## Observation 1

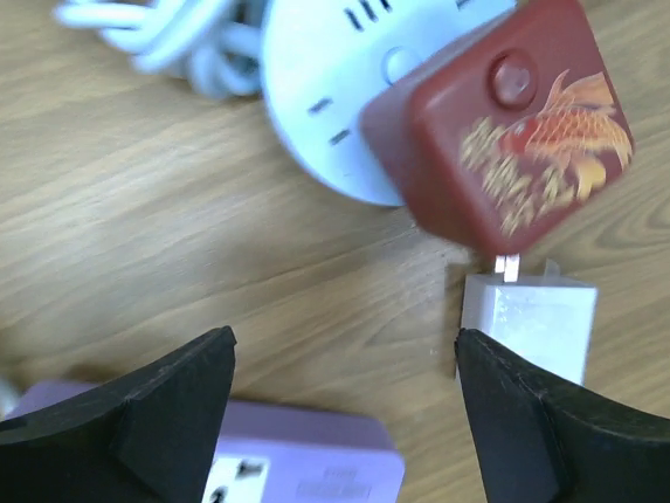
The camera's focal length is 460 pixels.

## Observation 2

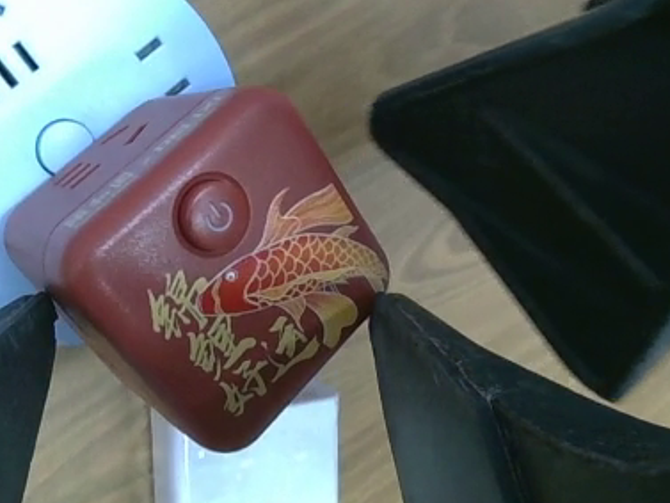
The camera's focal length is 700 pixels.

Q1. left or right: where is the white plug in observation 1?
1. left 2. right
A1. 2.

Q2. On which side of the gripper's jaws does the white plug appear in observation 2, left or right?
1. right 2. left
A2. 2.

